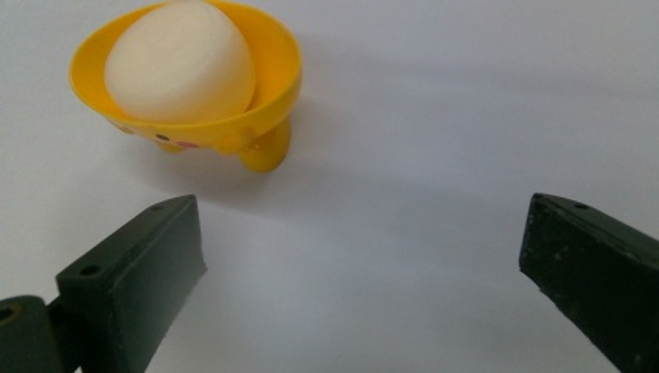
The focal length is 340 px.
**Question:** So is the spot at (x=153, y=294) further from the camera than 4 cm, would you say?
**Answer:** yes

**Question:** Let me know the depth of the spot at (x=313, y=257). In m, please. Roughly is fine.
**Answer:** 0.16 m

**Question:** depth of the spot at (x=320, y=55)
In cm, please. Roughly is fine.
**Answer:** 21 cm

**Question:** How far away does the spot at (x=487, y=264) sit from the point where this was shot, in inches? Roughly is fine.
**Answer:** 6 in

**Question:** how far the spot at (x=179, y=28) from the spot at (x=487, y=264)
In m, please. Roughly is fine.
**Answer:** 0.17 m

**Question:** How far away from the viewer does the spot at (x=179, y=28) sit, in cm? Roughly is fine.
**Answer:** 15 cm

